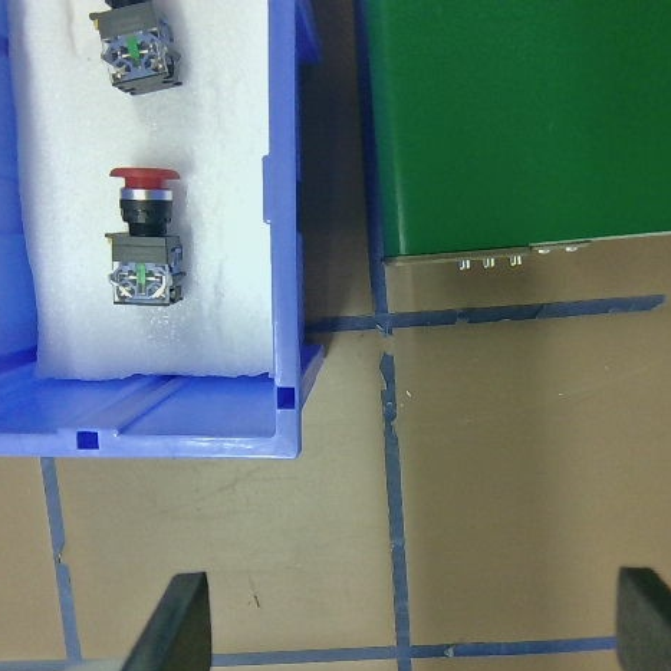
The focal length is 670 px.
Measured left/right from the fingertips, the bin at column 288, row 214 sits 44 millimetres left.
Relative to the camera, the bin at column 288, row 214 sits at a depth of 298 millimetres.
